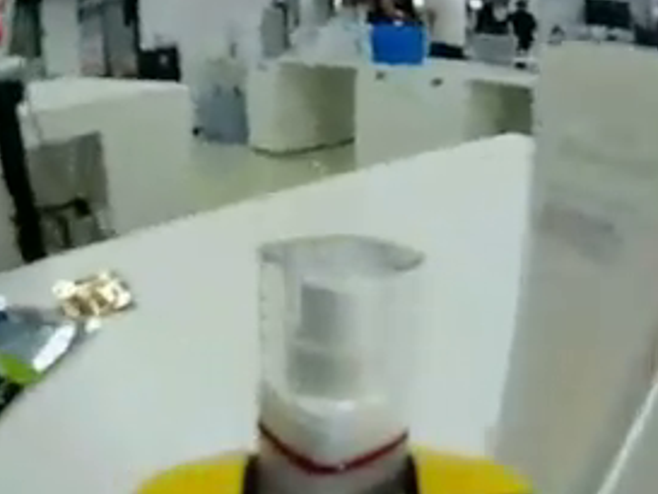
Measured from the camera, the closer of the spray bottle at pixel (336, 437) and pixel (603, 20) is the spray bottle at pixel (336, 437).
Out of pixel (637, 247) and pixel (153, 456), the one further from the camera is pixel (153, 456).
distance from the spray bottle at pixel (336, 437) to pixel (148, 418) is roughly 19.1 centimeters
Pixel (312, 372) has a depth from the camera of 9.2 centimeters.
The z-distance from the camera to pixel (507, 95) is 263.3 centimeters.
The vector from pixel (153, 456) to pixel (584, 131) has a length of 22.6 centimeters.
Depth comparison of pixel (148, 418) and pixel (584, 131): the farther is pixel (148, 418).
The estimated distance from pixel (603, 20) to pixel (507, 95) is 276.0 centimeters.
